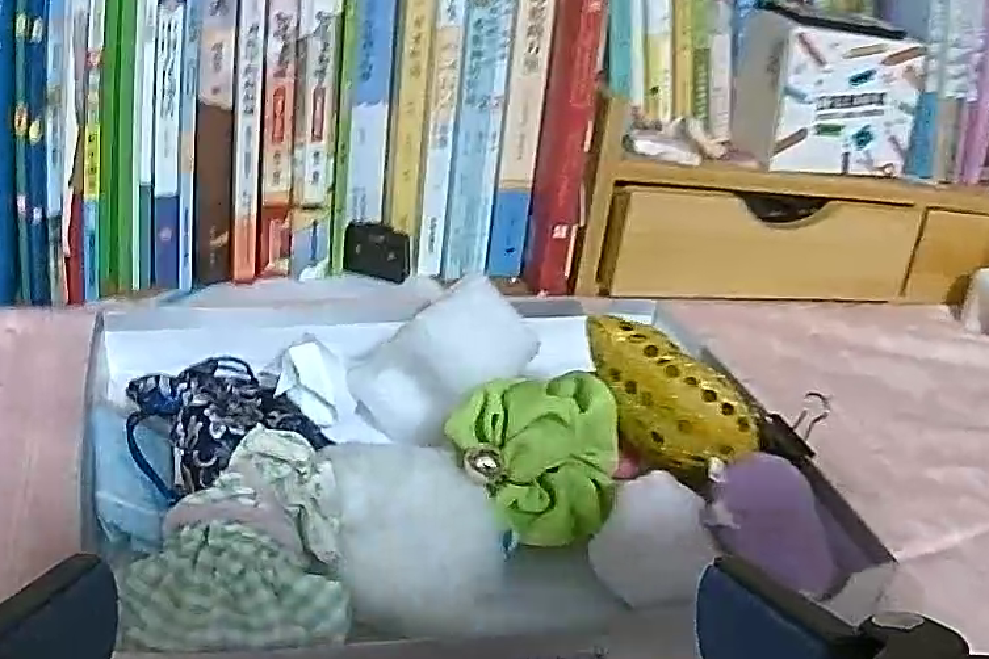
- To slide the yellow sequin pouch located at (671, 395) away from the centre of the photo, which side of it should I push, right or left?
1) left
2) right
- 1)
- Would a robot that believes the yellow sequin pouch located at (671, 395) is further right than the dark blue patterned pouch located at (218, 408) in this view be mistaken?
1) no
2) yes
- 1)
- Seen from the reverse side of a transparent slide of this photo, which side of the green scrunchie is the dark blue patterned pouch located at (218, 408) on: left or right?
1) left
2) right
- 2)
